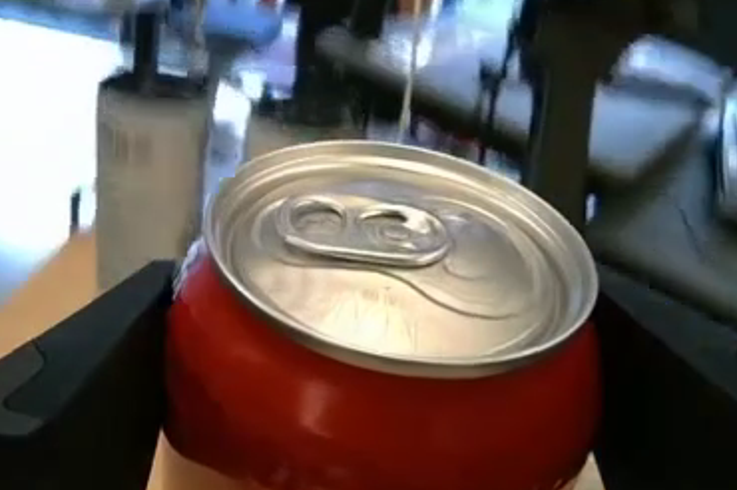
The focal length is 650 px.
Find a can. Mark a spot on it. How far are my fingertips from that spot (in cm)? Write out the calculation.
Where the fingertips would meet: pixel (348, 288), depth ~ 11.0 cm
Can: pixel (152, 112), depth ~ 29.6 cm
Forward = object depth - fingertip depth = 29.6 - 11.0 = 18.6 cm
Right of the fingertips ~ -7.3 cm
Down from the fingertips ~ -4.8 cm
Straight-line distance = sqrt(forward**2 + right**2 + down**2) = sqrt(18.6**2 + (-7.3)**2 + (-4.8)**2) = 20.5 cm
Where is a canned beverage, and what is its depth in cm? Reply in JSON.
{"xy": [387, 381], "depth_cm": 7.2}
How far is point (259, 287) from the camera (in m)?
0.080
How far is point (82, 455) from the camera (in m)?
0.067
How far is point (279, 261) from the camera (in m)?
0.084
